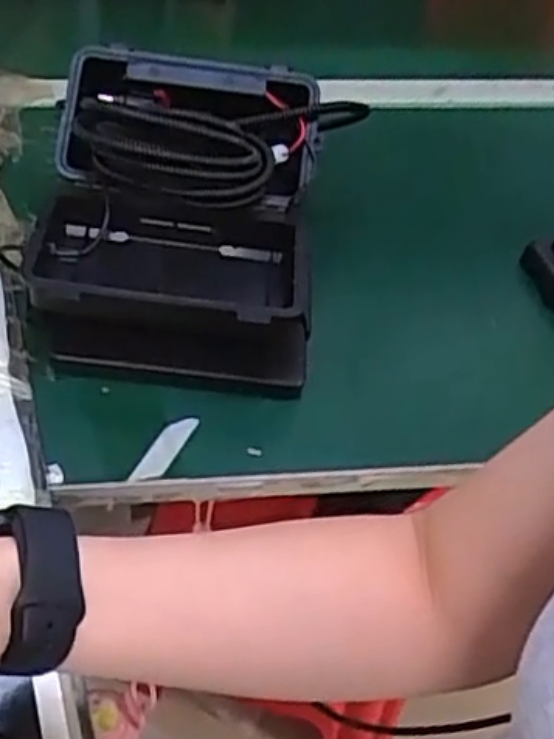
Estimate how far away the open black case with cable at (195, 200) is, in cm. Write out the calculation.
Opposite edges: (227, 63), (151, 374)
Actual span: about 21.1 cm
Apparent span = sqrt((227 - 151)^2 + (374 - 63)^2) = 320 px
Focal length: about 880 px
Depth = focal length * actual span / apparent span = 880 * 21.1 / 320 = 58.0 cm
